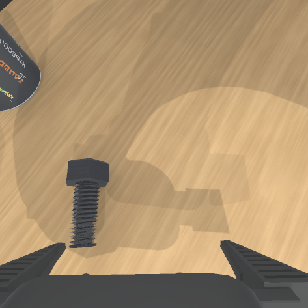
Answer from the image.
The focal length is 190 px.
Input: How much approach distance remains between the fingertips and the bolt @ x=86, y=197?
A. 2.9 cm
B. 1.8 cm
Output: A.
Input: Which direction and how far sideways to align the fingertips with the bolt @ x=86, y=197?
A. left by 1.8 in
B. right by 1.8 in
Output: A.
